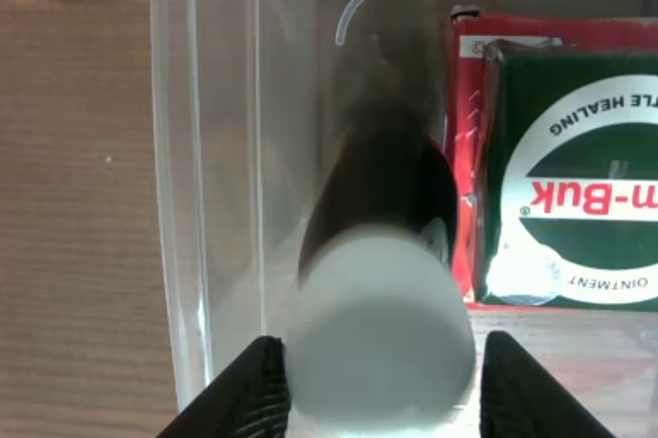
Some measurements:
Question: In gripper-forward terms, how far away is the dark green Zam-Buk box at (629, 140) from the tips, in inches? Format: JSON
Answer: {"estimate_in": 1.5}

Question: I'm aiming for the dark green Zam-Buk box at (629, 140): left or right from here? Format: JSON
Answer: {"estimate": "right"}

